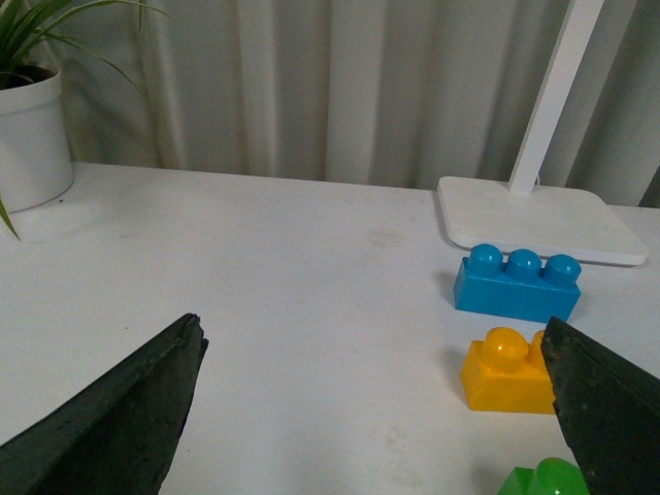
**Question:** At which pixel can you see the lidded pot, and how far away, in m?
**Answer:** The camera can't see the lidded pot from here.

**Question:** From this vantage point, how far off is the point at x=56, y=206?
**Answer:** 0.486 metres

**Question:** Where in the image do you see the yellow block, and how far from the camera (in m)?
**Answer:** x=506, y=371, 0.260 metres

